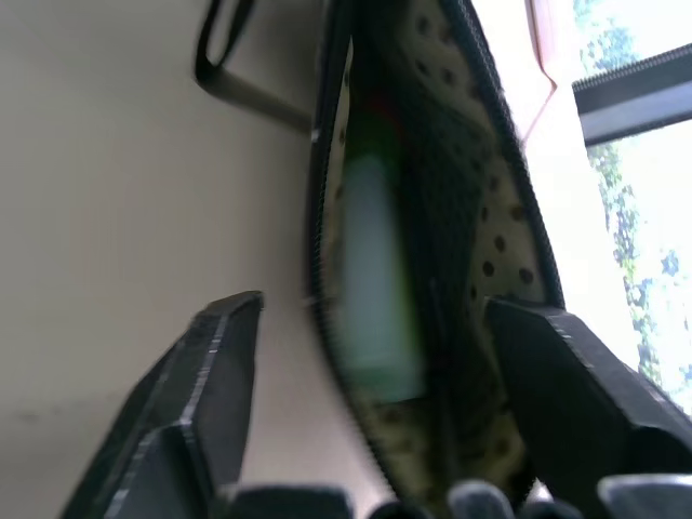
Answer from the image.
How much distance separates the camera from point (426, 358)? Roughly is fine. Reply in plain English.
Answer:
It's about 14 cm away.
For this photo, is point (251, 117) or point (559, 331) closer to the camera? Reply in plain English.
Answer:
The closer one is point (559, 331).
what's the real distance point (518, 32) to point (559, 331)
Roughly is fine. Reply in plain English.
Answer:
My estimate is 41 cm.
what depth is point (425, 436) at
Roughly is fine. Reply in plain English.
Answer:
Roughly 12 cm from the viewpoint.
